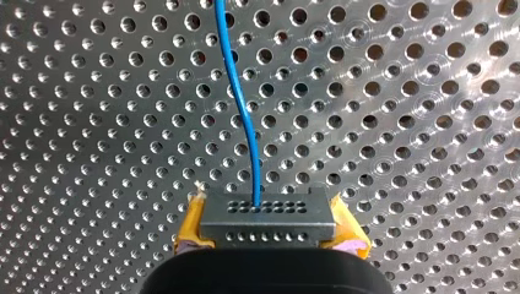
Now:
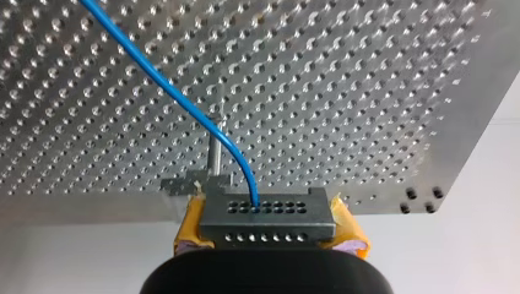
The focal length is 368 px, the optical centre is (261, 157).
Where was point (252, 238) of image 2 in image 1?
moved
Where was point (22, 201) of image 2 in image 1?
out of view
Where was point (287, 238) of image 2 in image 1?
moved
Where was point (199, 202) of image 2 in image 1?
on the gripper
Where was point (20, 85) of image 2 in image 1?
out of view
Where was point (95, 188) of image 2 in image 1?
out of view
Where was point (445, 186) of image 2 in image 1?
out of view
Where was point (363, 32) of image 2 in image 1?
out of view
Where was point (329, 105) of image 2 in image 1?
out of view
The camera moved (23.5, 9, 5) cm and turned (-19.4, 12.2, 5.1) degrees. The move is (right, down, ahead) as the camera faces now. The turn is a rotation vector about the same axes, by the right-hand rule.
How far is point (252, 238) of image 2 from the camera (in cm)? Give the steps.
In image 1: it moved, so can't triangulate
Estimated depth ≈ 12.1 cm
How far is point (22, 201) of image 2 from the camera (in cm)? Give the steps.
In image 1: out of view, so can't triangulate
Estimated depth ≈ 41.3 cm
